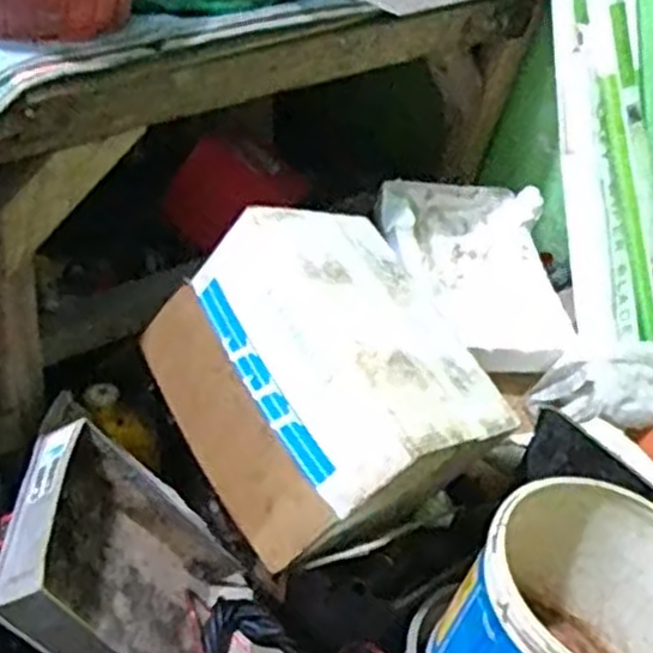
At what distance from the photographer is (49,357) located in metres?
0.88

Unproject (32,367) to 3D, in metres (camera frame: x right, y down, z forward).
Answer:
(-0.297, 0.041, 0.839)

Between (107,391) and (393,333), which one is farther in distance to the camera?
(107,391)

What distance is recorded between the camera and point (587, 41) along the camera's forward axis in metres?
0.91

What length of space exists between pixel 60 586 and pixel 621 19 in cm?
80.6

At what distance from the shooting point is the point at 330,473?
700mm

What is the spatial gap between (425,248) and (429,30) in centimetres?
25.4

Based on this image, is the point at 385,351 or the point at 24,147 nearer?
the point at 24,147

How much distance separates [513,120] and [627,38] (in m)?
0.22

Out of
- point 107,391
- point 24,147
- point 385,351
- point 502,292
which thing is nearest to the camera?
point 24,147

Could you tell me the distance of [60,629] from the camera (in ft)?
2.24

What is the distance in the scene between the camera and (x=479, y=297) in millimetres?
1009

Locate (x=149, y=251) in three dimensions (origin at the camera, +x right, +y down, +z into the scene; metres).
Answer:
(-0.223, -0.094, 1.053)

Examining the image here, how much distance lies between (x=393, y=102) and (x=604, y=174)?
1.009 feet

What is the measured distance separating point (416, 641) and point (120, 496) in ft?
1.08

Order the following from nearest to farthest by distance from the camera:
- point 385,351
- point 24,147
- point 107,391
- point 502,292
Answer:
point 24,147
point 385,351
point 107,391
point 502,292

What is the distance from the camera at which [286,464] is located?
72.7 centimetres

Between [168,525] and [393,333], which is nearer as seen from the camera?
[393,333]

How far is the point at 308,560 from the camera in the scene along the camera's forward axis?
74.6 centimetres

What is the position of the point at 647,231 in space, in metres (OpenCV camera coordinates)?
(0.354, -0.104, 0.968)

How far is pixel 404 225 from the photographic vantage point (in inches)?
39.88

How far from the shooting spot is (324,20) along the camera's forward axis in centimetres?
78.4

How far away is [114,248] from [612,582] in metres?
0.66
